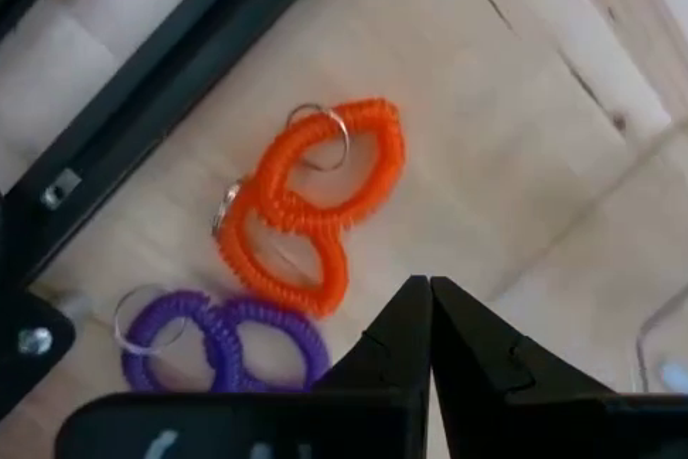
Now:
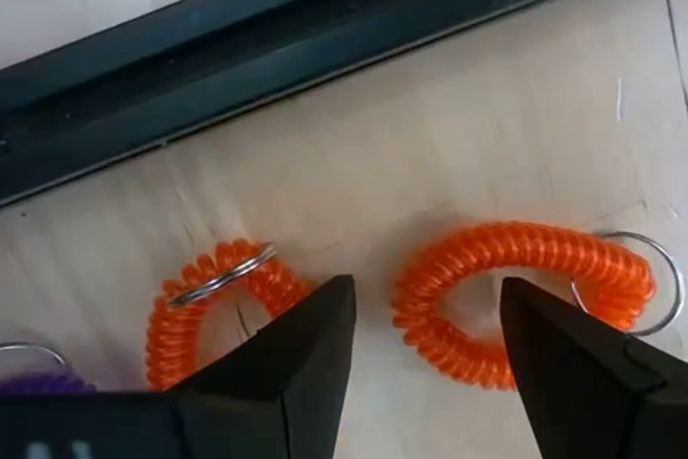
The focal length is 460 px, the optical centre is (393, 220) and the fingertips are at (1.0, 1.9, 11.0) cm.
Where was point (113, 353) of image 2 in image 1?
[206, 276]
